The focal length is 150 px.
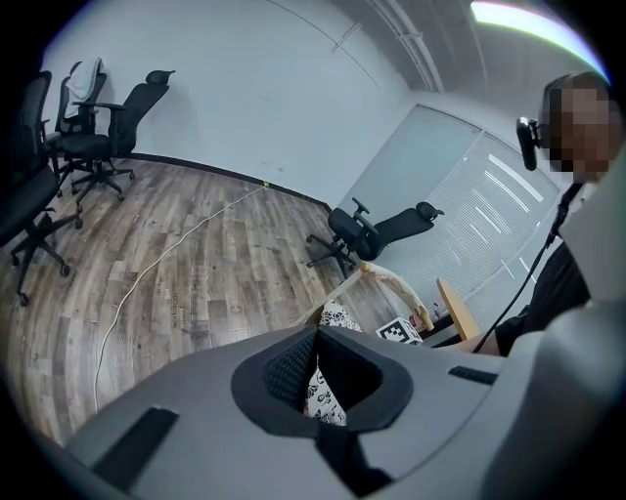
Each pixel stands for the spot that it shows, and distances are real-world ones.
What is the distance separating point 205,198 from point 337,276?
1542 millimetres

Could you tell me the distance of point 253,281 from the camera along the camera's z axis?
3.109ft

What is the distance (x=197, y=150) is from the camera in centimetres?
127.9

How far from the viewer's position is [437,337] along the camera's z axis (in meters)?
1.145

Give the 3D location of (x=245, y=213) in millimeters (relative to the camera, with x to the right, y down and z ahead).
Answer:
(-710, -392, 1376)

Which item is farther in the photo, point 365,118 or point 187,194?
point 365,118

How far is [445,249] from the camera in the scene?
130.3 centimetres

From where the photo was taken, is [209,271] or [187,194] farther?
[187,194]

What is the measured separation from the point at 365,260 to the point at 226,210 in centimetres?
140.6

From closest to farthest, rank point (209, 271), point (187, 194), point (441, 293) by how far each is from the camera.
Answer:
point (441, 293) < point (209, 271) < point (187, 194)

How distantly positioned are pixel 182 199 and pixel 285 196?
138.3 cm

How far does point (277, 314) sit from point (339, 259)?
85.2 cm

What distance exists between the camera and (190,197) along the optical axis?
1.078 meters

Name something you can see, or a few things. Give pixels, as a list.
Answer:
- distant cushion (337, 315)

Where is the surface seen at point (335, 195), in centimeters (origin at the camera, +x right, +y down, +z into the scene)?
(33.5, -98.8, 247.2)

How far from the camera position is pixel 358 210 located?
154.6 centimetres

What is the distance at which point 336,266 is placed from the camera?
5.363ft

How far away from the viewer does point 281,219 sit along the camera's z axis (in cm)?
166.1
